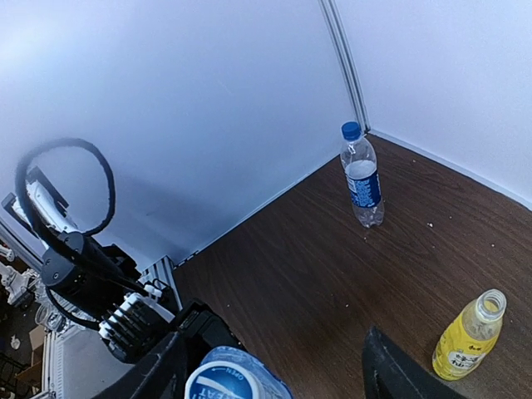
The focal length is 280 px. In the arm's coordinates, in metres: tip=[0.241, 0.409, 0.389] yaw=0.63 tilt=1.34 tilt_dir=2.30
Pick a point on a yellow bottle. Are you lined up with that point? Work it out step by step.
Yellow bottle: pixel (468, 340)
Spot straight below the gripper: below the image
Gap right in the image ≈ 0.129 m
Gap up in the image ≈ 0.038 m
Image right, in the arm's axes = (cos(yaw), sin(yaw)) = (cos(0.63), sin(0.63)) = (0.808, 0.589)
Image up, in the arm's axes = (-sin(yaw), cos(yaw)) = (-0.589, 0.808)
Move = gap right × image right + gap up × image up = 0.129 × (0.808, 0.589) + 0.038 × (-0.589, 0.808) = (0.082, 0.107) m
Target = tip + move = (0.241, 0.409) + (0.082, 0.107) = (0.323, 0.516) m
Length of the move = √(0.082² + 0.107²) = 0.135 m
Lined up (within 0.02 m)? 0.135 ≥ 0.02, so no
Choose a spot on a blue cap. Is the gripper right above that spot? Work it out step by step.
Blue cap: pixel (352, 132)
Spot straight below the gripper: below the image
Gap right in the image ≈ 0.088 m
Gap up in the image ≈ 0.369 m
Image right, in the arm's axes = (cos(yaw), sin(yaw)) = (cos(0.63), sin(0.63)) = (0.808, 0.589)
Image up, in the arm's axes = (-sin(yaw), cos(yaw)) = (-0.589, 0.808)
Move = gap right × image right + gap up × image up = 0.088 × (0.808, 0.589) + 0.369 × (-0.589, 0.808) = (-0.146, 0.350) m
Target = tip + move = (0.241, 0.409) + (-0.146, 0.350) = (0.095, 0.759) m
Length of the move = √((-0.146)² + 0.350²) = 0.379 m
Lined up (within 0.02 m)? 0.379 ≥ 0.02, so no
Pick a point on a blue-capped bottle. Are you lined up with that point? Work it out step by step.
Blue-capped bottle: pixel (357, 155)
Spot straight below the gripper: below the image
Gap right in the image ≈ 0.087 m
Gap up in the image ≈ 0.366 m
Image right, in the arm's axes = (cos(yaw), sin(yaw)) = (cos(0.63), sin(0.63)) = (0.808, 0.589)
Image up, in the arm's axes = (-sin(yaw), cos(yaw)) = (-0.589, 0.808)
Move = gap right × image right + gap up × image up = 0.087 × (0.808, 0.589) + 0.366 × (-0.589, 0.808) = (-0.145, 0.347) m
Target = tip + move = (0.241, 0.409) + (-0.145, 0.347) = (0.096, 0.756) m
Length of the move = √((-0.145)² + 0.347²) = 0.376 m
Lined up (within 0.02 m)? 0.376 ≥ 0.02, so no
